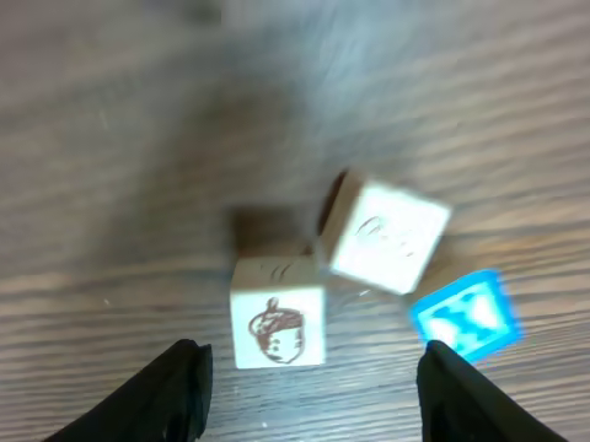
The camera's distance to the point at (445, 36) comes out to 13.9 cm.
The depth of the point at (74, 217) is 14.9 cm.
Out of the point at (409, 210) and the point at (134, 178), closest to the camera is the point at (409, 210).
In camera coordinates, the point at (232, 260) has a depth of 15.7 cm.
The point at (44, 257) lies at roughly 15.3 cm from the camera.
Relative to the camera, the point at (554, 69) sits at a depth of 14.4 cm.
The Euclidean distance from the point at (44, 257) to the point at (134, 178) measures 4.7 cm.
